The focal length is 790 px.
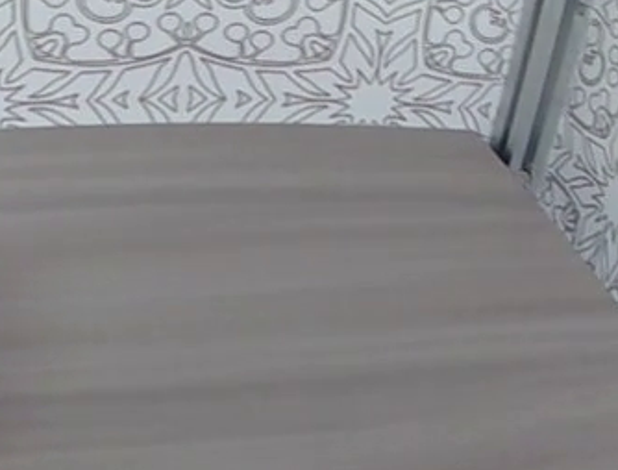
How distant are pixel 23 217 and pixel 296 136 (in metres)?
0.172

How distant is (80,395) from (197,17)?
0.262 meters

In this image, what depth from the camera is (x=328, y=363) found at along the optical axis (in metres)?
0.288

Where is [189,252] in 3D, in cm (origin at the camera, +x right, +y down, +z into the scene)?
(-5.2, 0.7, 33.5)

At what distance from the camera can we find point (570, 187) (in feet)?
1.625

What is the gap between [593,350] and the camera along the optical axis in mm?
321

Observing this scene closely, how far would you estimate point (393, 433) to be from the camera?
262 mm

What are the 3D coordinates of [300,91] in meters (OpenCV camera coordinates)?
(-0.004, -0.091, 0.485)

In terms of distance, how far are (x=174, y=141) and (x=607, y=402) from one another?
262 millimetres

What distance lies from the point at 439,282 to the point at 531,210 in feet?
0.347

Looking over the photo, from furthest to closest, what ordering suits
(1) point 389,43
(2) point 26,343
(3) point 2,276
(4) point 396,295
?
(1) point 389,43, (4) point 396,295, (3) point 2,276, (2) point 26,343

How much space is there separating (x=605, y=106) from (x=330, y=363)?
0.283 metres

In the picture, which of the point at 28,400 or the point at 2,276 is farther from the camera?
the point at 2,276

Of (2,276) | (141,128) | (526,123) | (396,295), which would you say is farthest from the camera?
(526,123)

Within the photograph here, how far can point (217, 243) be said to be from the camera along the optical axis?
0.345m

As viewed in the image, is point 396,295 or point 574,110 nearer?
point 396,295

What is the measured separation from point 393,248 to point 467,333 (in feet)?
0.205

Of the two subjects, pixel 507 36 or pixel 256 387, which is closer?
pixel 256 387

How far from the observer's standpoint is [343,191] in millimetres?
401

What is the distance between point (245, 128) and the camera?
44.7 centimetres

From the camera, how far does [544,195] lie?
524 millimetres

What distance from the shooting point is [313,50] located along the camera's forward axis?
0.473 meters

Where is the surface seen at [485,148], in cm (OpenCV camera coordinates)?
(11.1, -5.5, 47.8)
